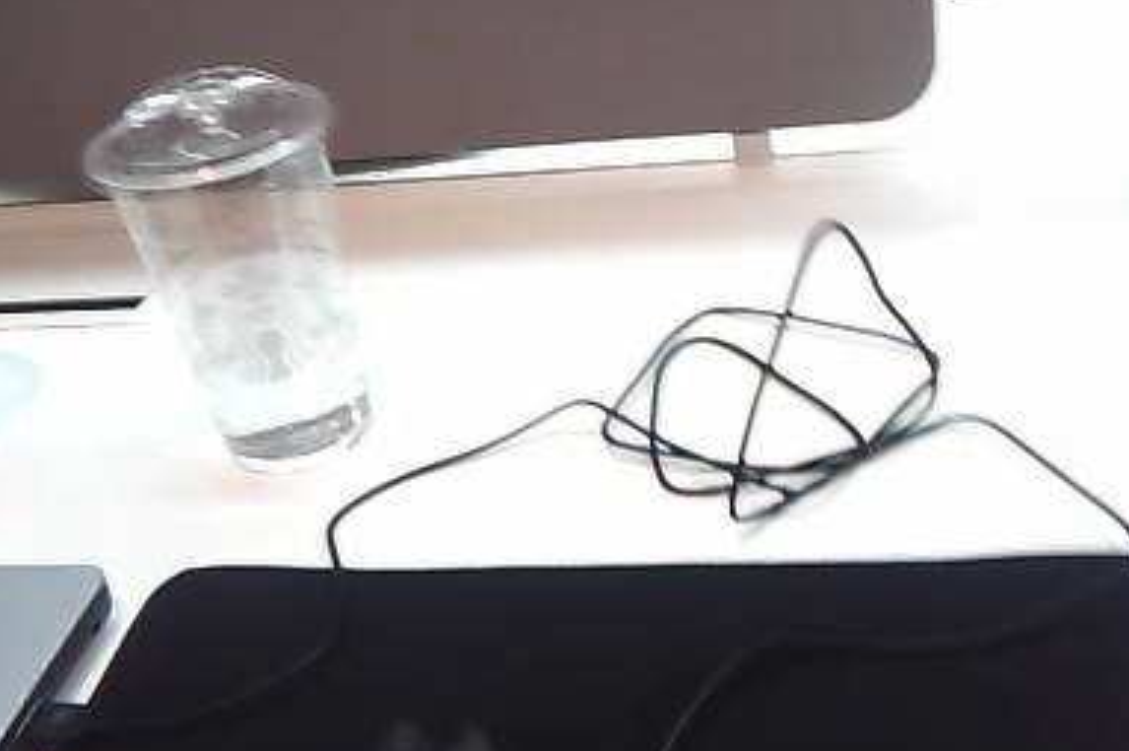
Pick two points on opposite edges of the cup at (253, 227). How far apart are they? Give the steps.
Physical size ≈ 16.7 cm
Endpoints: (175, 78), (361, 434)
Size in the image = sqrt((361 - 175)^2 + (434 - 78)^2) = 402 px
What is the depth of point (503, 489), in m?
0.532
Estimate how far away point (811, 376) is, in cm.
56.7
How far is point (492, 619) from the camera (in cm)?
46.3
